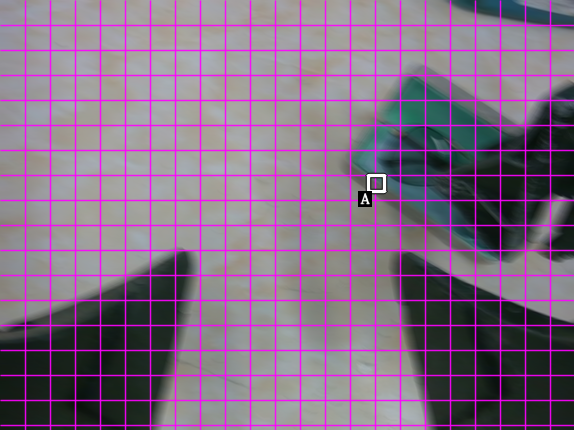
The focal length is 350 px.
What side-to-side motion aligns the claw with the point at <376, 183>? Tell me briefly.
2.9 in right or so.
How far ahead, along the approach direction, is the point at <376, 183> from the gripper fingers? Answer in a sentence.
I'd say 5.7 in.
